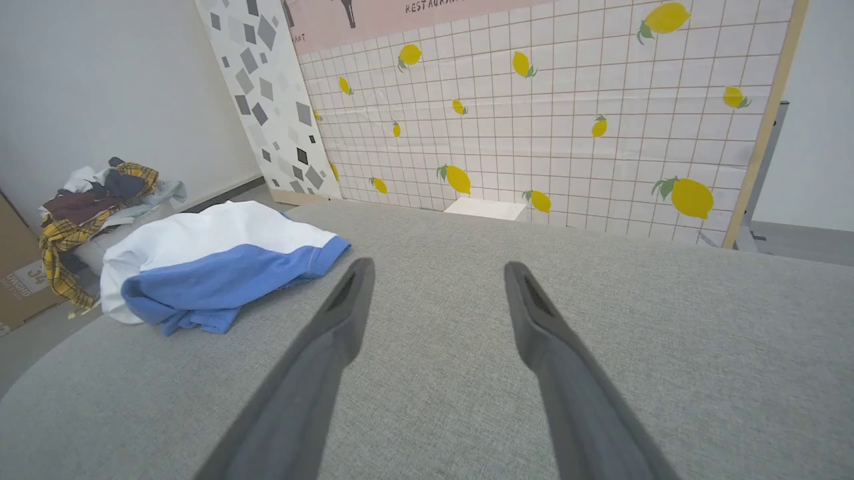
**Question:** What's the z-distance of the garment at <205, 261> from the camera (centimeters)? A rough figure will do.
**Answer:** 31cm

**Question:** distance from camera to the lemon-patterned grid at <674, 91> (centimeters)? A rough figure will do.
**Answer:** 64cm

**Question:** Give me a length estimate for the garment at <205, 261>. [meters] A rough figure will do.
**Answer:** 0.27m

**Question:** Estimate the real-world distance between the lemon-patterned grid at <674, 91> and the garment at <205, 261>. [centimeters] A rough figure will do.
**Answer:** 84cm

